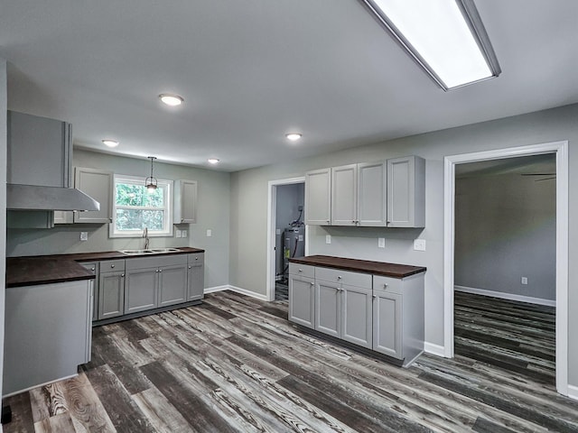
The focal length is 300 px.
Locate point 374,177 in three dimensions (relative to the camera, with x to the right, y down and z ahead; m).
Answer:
(0.98, -0.45, 3.44)

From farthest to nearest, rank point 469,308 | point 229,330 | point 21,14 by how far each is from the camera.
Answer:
point 469,308 → point 229,330 → point 21,14

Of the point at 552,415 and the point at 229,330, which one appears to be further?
the point at 229,330

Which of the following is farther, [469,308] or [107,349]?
[469,308]

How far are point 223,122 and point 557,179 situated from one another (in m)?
3.06

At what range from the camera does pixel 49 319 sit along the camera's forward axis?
254cm

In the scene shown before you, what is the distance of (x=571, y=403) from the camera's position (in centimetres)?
232

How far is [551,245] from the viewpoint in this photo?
5129 mm

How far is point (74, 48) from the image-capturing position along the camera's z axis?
176 centimetres

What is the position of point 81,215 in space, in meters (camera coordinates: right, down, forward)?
(-2.82, -0.02, 4.07)

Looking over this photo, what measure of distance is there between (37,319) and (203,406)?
1.58 meters

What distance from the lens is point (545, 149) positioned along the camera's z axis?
259 cm

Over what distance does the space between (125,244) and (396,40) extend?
472 cm

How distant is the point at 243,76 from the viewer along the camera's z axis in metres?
2.07

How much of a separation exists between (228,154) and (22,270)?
8.88 ft

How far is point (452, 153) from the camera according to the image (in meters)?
3.13

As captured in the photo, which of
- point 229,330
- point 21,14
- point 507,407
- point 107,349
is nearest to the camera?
point 21,14

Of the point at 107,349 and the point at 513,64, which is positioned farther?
the point at 107,349

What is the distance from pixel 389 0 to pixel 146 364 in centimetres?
336

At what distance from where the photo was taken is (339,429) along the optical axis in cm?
200

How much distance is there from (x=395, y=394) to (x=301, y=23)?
2.72 metres

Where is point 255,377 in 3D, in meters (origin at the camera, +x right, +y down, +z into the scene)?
(-0.30, 1.44, 2.66)

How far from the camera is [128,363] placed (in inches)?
114
